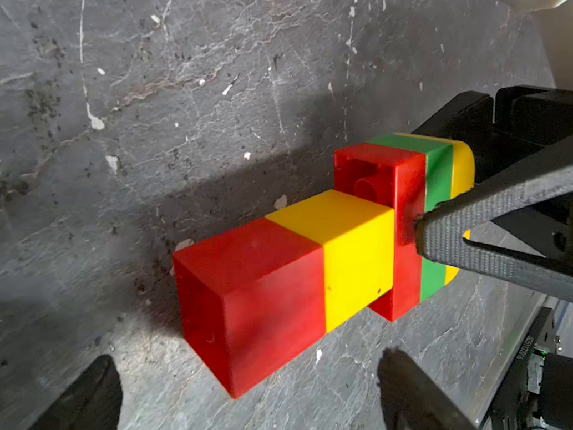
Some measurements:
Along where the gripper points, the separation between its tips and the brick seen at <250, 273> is 0.022m.
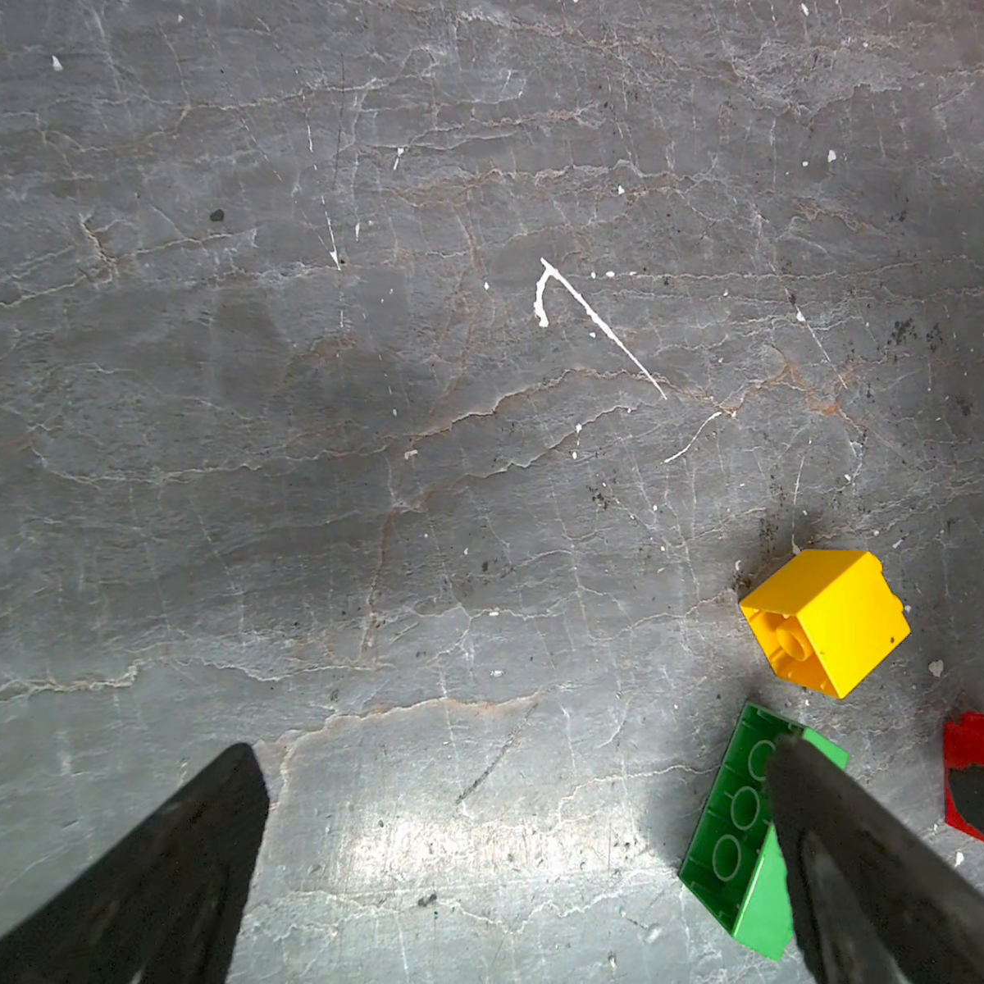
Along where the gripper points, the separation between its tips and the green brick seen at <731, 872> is 0.042m.
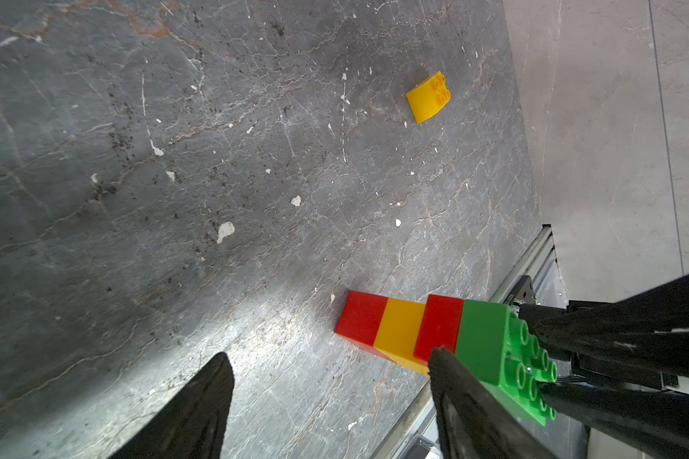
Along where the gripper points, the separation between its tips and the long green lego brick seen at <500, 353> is 0.014m.
